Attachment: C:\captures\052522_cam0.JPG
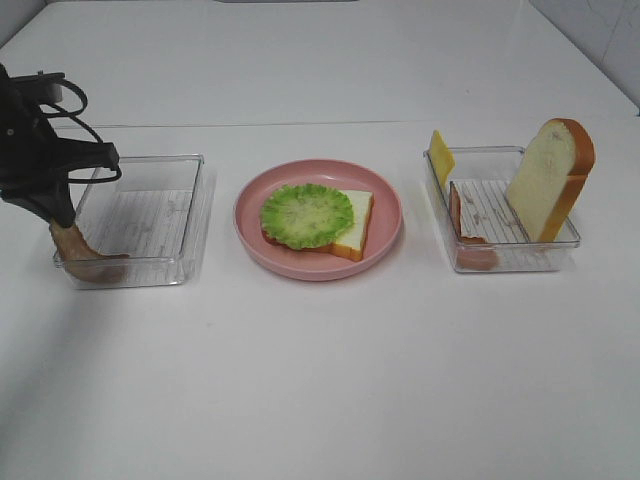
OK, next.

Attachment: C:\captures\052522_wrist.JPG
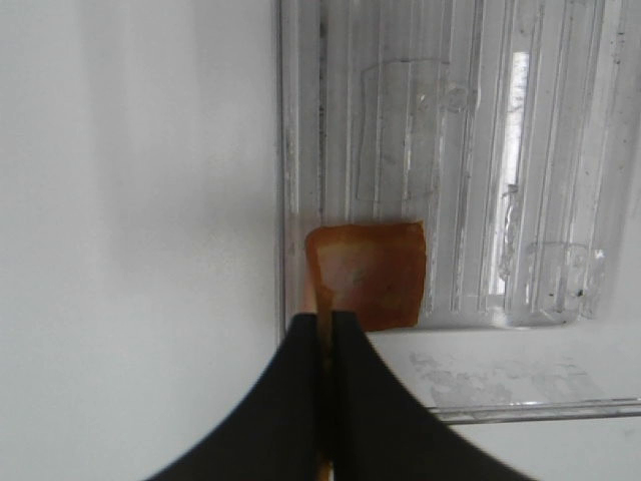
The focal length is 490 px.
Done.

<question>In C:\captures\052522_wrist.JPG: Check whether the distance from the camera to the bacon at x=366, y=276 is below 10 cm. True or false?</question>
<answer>False</answer>
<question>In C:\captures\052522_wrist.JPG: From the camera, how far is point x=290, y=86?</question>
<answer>17.6 cm</answer>
